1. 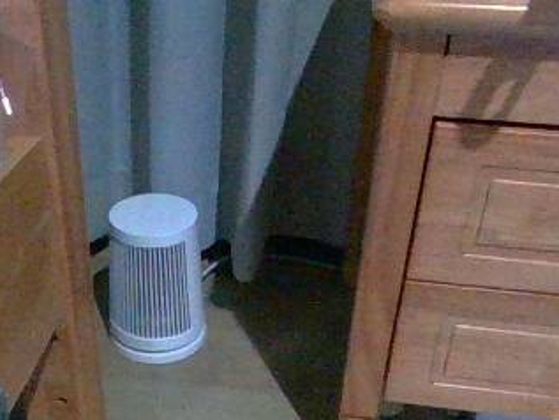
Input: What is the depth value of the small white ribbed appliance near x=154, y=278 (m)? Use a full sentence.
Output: In camera coordinates, the small white ribbed appliance near x=154, y=278 has a depth of 0.860 metres.
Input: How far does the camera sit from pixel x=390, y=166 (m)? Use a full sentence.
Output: By my estimate, pixel x=390, y=166 is 0.565 metres from the camera.
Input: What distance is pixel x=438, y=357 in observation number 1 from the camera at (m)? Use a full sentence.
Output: In camera coordinates, pixel x=438, y=357 in observation number 1 has a depth of 0.646 metres.
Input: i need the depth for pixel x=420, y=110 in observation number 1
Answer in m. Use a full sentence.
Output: The estimated depth of pixel x=420, y=110 in observation number 1 from the camera is 0.540 metres.
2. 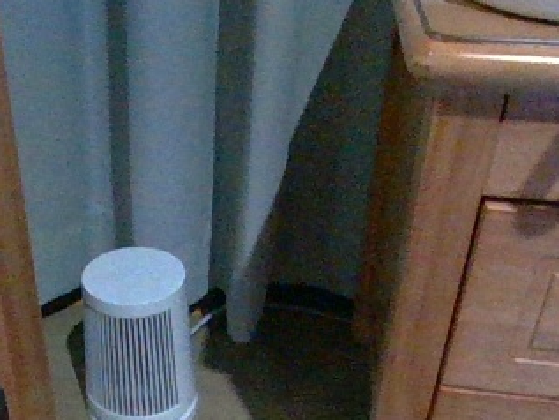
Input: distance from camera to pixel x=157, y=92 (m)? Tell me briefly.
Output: Pixel x=157, y=92 lies at roughly 0.793 metres from the camera.
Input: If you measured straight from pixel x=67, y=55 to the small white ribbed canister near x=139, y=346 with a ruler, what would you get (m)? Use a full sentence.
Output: The straight-line distance between pixel x=67, y=55 and the small white ribbed canister near x=139, y=346 is 0.341 metres.
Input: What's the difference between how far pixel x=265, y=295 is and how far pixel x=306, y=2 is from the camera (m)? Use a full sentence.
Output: Taking pixel x=306, y=2 as the reference, pixel x=265, y=295 is farther away by 0.172 metres.
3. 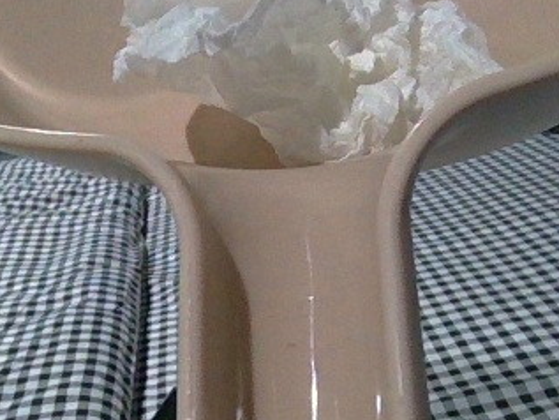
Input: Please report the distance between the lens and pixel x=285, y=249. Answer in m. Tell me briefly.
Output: The distance from the camera to pixel x=285, y=249 is 0.096 metres.
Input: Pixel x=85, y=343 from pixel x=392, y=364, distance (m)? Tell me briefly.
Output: Straight-line distance, pixel x=85, y=343 to pixel x=392, y=364: 0.660 metres.
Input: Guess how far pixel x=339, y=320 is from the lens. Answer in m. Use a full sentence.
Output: Seen from the camera, pixel x=339, y=320 lies at a depth of 0.090 metres.
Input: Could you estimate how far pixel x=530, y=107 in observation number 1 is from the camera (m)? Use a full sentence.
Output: Pixel x=530, y=107 in observation number 1 lies at roughly 0.531 metres from the camera.
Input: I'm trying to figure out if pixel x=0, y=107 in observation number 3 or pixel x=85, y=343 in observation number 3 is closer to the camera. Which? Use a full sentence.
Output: Of pixel x=85, y=343 in observation number 3 and pixel x=0, y=107 in observation number 3, the one nearer the lens is pixel x=0, y=107 in observation number 3.
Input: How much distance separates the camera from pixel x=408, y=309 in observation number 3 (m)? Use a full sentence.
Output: Pixel x=408, y=309 in observation number 3 is at a depth of 0.083 metres.
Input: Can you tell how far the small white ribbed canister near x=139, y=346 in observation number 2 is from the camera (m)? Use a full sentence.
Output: The small white ribbed canister near x=139, y=346 in observation number 2 appears at a camera distance of 0.749 metres.
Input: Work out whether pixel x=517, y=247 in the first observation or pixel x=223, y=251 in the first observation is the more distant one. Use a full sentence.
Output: Comparing pixel x=517, y=247 in the first observation with pixel x=223, y=251 in the first observation, the object at greater depth is pixel x=223, y=251 in the first observation.
